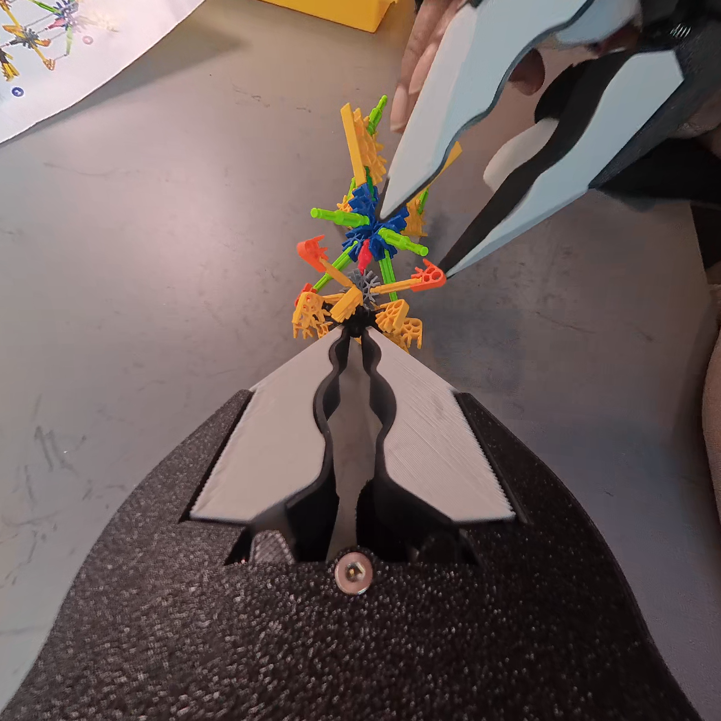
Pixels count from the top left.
**Judging from the image, how far is pixel (x=169, y=511) from pixel (x=620, y=486), in inches?**
7.8 in

**How far off is pixel (x=3, y=539) from whoever took this picture, in inches?**
5.0 in

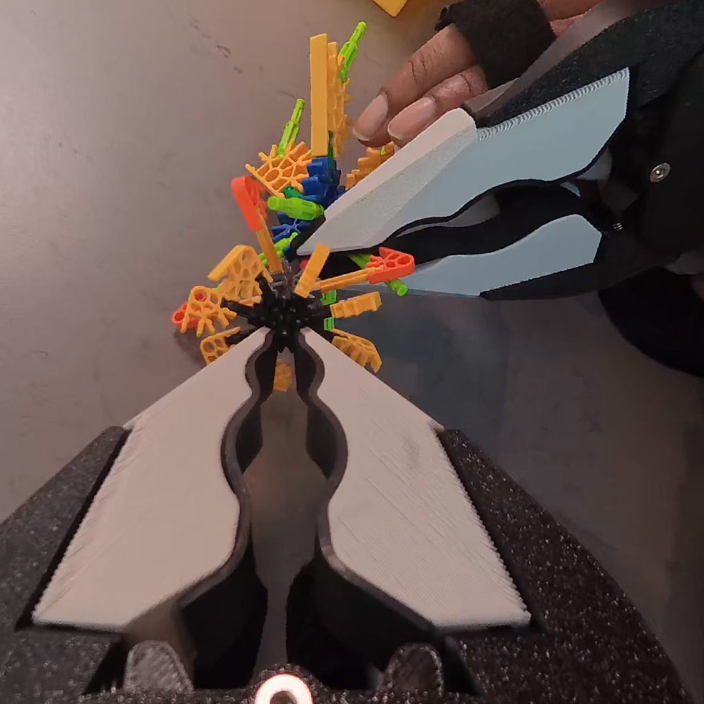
**Judging from the image, how far is pixel (x=519, y=311) from pixel (x=20, y=166), in inches?**
9.3 in

**How far off is pixel (x=424, y=86) from whoever took this picture, in inches?**
6.9 in

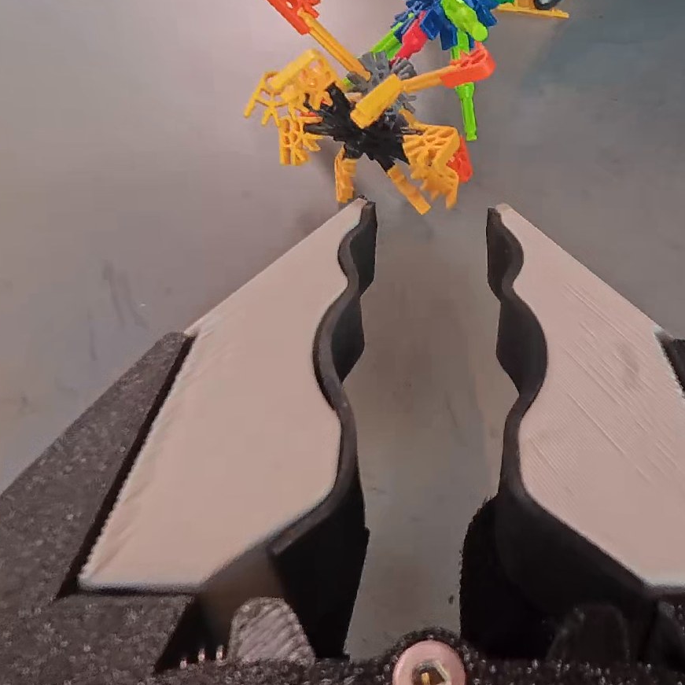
**Judging from the image, how far is pixel (x=663, y=292) from pixel (x=41, y=276), in inches?**
7.3 in

**How far off is pixel (x=41, y=276) from whoever took this picture, in inches?**
8.0 in

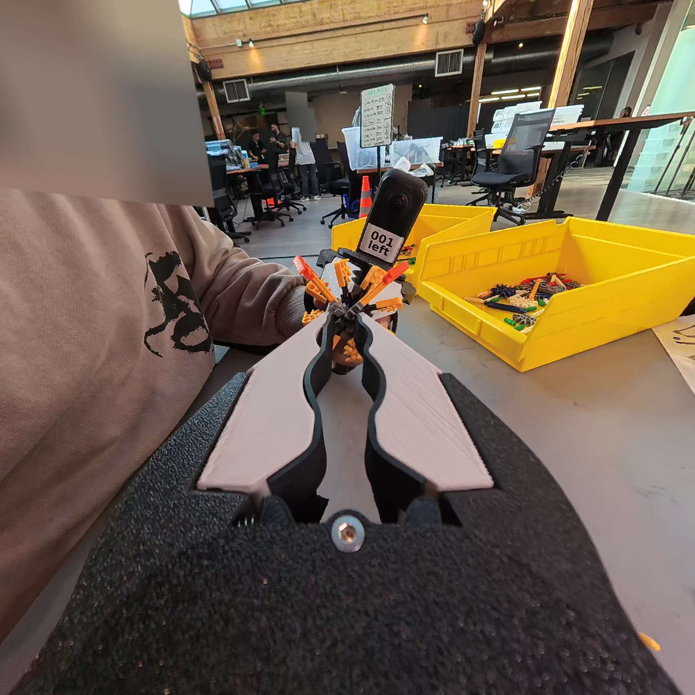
**Judging from the image, how far is pixel (x=81, y=564) from pixel (x=674, y=206), in inches?**
229.4 in

**How far off is pixel (x=629, y=601) from whoever took this picture, in inches?**
6.6 in

